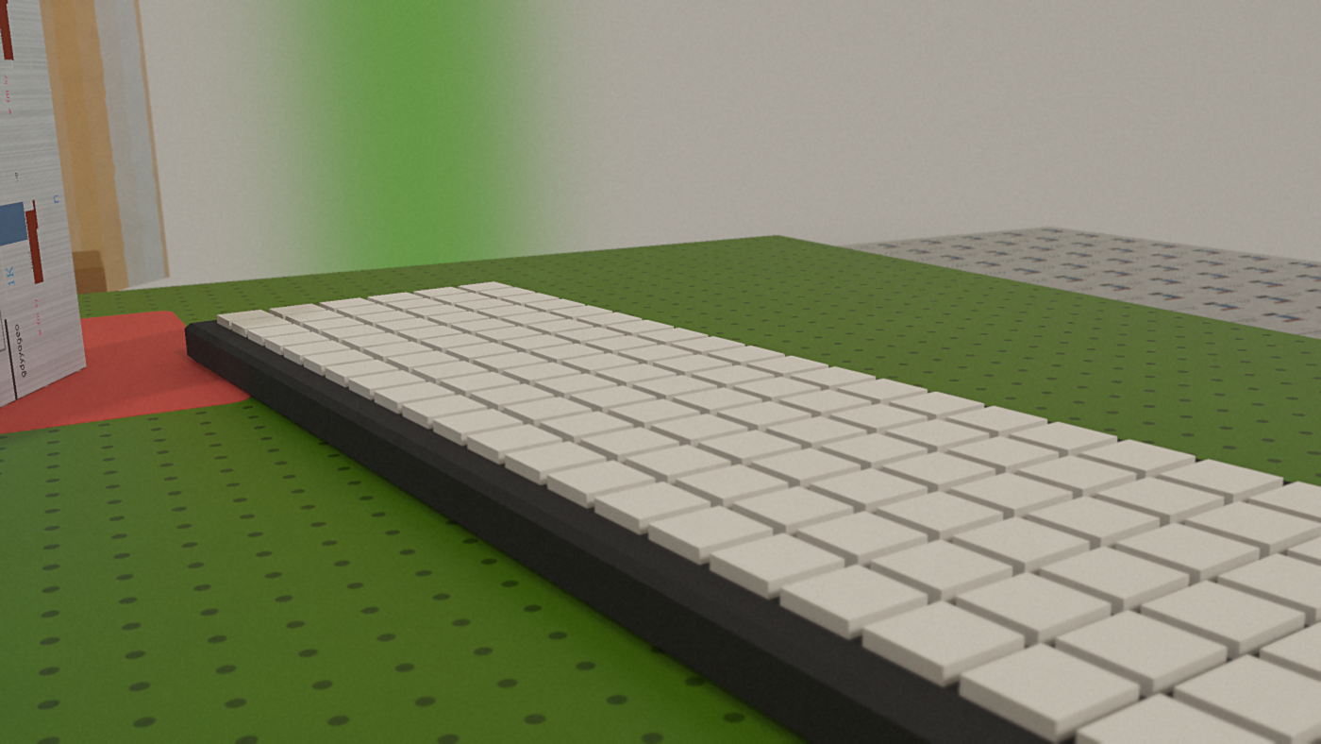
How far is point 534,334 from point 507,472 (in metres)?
0.14

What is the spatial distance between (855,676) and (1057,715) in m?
0.03

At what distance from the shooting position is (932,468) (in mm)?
262

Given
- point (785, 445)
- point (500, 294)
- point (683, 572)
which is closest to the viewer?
point (683, 572)

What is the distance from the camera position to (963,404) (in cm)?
31.1

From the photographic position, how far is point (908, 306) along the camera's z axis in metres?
0.54

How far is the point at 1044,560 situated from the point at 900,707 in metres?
0.05

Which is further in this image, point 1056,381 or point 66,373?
point 66,373

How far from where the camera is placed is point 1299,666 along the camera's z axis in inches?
6.79

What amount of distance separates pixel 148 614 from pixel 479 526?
67 millimetres

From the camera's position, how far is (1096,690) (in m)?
0.17

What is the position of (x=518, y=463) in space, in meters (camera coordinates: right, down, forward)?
(-0.030, 0.019, 0.276)

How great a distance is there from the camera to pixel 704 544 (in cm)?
22.3

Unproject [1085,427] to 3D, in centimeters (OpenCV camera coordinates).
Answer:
(11.6, 1.5, 35.2)

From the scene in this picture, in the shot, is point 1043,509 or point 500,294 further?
point 500,294

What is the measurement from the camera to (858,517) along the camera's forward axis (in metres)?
0.23

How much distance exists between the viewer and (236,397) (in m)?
0.41
